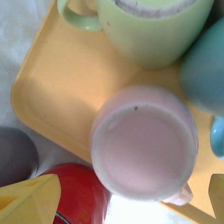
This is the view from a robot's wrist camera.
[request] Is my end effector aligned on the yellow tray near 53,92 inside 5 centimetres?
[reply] No
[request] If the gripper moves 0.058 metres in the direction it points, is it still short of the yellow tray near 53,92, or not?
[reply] Yes
